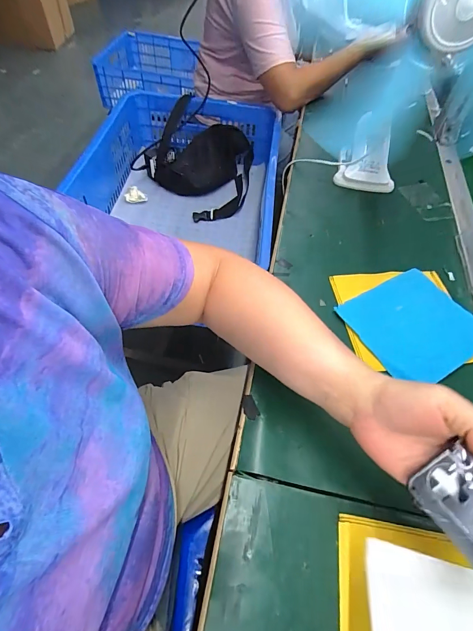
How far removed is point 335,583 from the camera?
30.5 centimetres

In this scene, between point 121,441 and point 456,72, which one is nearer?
point 121,441

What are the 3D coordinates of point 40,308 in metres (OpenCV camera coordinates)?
(-0.123, -0.005, 0.210)

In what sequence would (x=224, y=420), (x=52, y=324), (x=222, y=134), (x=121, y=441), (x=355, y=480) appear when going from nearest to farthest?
1. (x=52, y=324)
2. (x=121, y=441)
3. (x=355, y=480)
4. (x=224, y=420)
5. (x=222, y=134)

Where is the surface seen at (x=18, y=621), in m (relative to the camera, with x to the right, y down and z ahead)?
(-0.125, 0.175, 0.198)

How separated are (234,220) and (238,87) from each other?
1.447 feet

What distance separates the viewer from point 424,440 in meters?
0.272

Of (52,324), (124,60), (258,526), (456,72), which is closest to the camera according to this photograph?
(52,324)

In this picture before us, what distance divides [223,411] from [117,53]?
1.702 m

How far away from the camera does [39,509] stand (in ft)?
0.729

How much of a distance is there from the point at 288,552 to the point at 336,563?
0.144 ft

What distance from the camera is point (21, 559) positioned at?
200 millimetres

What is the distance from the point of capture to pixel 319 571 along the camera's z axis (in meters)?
0.309

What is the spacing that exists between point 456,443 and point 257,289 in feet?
0.703

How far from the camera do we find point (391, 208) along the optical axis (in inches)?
23.70

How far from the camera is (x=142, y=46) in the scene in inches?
60.84

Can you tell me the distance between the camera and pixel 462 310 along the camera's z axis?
0.492 metres

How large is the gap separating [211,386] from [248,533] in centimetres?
23.6

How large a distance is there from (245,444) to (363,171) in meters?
0.522

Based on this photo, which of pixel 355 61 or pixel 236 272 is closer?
pixel 236 272

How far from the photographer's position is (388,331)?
0.467 m

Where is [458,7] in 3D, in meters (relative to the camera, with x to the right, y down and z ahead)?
(0.240, -0.334, 0.359)

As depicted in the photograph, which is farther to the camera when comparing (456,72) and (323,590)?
(456,72)
